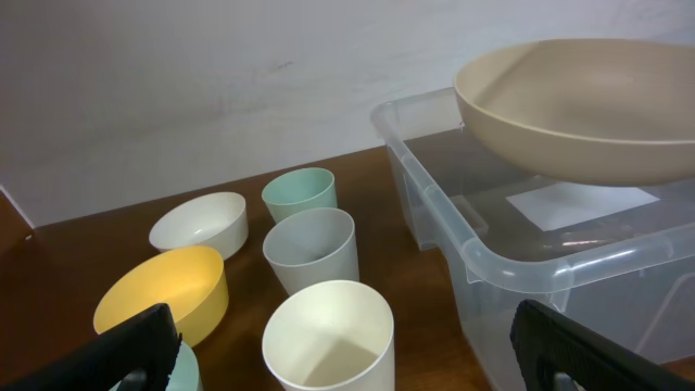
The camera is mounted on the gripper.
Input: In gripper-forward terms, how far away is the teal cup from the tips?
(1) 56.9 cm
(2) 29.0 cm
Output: (2)
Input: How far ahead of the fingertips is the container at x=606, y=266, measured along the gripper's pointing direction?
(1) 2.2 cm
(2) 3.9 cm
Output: (2)
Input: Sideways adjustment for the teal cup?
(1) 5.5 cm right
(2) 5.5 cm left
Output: (2)
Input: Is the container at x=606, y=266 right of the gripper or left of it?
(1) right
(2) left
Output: (1)
